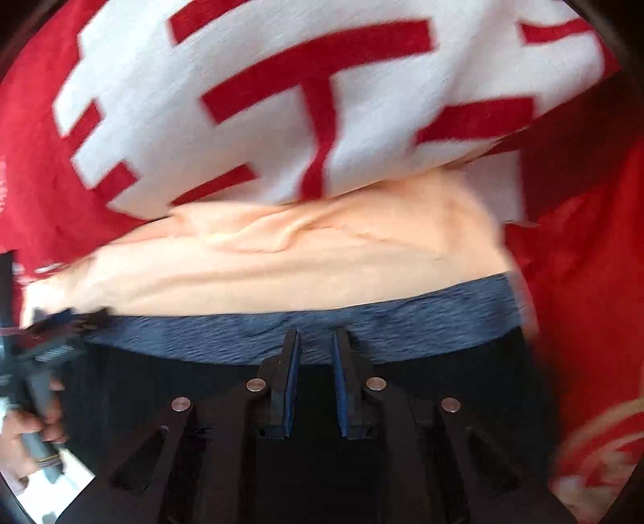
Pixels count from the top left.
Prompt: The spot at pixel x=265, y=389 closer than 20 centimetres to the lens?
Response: Yes

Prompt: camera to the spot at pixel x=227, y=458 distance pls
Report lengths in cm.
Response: About 4.6 centimetres from the camera.

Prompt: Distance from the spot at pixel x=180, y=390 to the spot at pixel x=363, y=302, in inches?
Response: Approximately 4.8 inches.

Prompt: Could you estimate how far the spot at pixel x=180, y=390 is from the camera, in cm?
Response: Somewhere near 12.3 centimetres.

